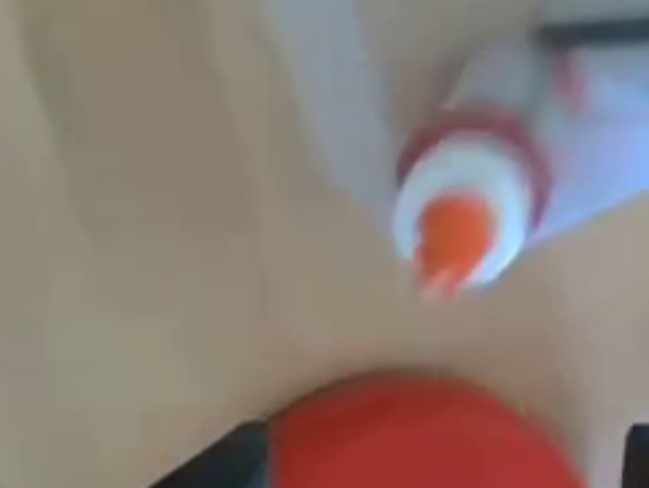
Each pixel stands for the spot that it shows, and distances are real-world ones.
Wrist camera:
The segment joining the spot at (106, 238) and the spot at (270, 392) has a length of 7 centimetres.
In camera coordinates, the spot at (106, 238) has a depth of 24 centimetres.
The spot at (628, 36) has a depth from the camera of 23 centimetres.
